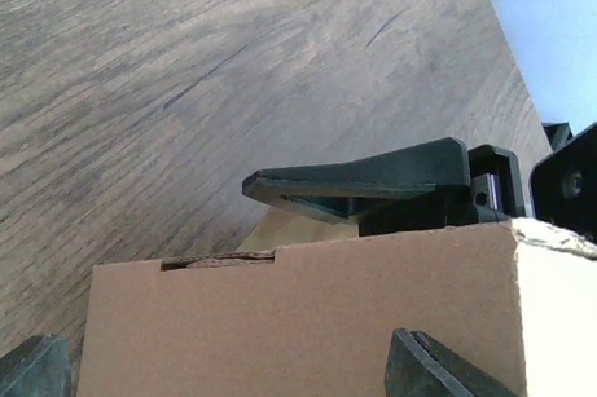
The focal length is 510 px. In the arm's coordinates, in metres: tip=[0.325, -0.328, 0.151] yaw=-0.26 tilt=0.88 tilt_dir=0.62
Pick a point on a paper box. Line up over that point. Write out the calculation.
Paper box: pixel (233, 367)
Spot straight below the gripper: (16, 321)
Error right in the image ≈ 0.028 m
Error up in the image ≈ -0.008 m
Image right, in the arm's axes = (cos(yaw), sin(yaw)) = (cos(-0.26), sin(-0.26)) = (0.966, -0.257)
Image up, in the arm's axes = (-sin(yaw), cos(yaw)) = (0.257, 0.966)
Move = error right * image right + error up * image up = 0.028 * (0.966, -0.257) + (-0.008) * (0.257, 0.966) = (0.025, -0.015) m
Goal = tip + move = (0.325, -0.328) + (0.025, -0.015) = (0.350, -0.343) m
Length of the move = sqrt(0.025^2 + (-0.015)^2) = 0.029 m
Already lined up (within 0.02 m)? 0.029 >= 0.02, so no
